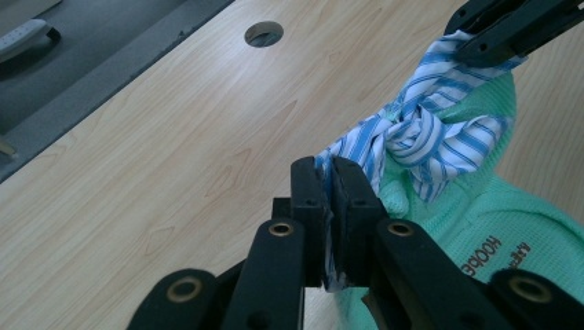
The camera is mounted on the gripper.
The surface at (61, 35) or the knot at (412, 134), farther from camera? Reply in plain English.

It's the surface at (61, 35).

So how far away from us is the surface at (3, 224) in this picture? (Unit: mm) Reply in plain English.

Roughly 283 mm.

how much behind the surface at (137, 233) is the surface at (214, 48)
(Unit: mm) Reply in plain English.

106 mm behind.

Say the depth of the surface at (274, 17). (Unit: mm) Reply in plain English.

384 mm or so.

